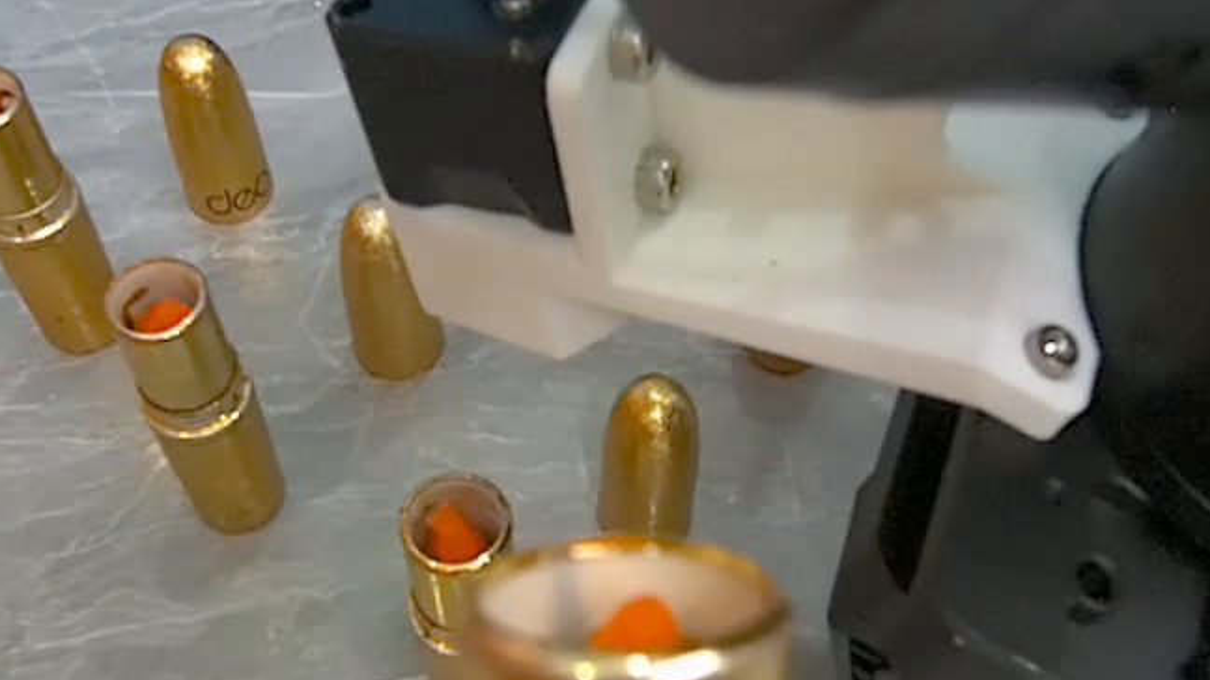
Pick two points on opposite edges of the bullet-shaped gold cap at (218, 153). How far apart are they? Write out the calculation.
Actual span ~ 3.9 cm
Endpoints: (185, 36), (238, 223)
Span in pixels = sqrt((238 - 185)**2 + (223 - 36)**2) = 194 px
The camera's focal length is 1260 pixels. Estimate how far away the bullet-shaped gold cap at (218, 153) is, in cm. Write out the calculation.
Distance from the camera = focal length * actual span / span in pixels = 1260 * 3.9 / 194 = 25.3 cm
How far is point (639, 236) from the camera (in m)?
0.146
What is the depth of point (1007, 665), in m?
0.127
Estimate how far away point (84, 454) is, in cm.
25.6
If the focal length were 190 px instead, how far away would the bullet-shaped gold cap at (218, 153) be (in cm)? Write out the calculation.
Distance from the camera = focal length * actual span / span in pixels = 190 * 3.9 / 194 = 3.8 cm
